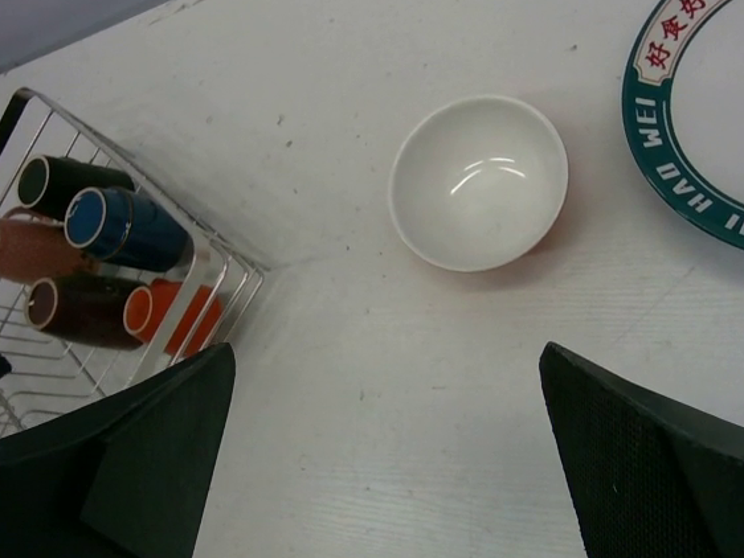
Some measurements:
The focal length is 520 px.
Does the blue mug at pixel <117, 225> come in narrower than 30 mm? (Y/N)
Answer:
N
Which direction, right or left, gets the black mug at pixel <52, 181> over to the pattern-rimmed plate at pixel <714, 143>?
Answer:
Right
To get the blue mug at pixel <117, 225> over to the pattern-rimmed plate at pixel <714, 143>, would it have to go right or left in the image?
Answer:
Right
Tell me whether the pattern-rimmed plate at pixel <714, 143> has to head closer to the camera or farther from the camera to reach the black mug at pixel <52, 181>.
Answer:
Farther
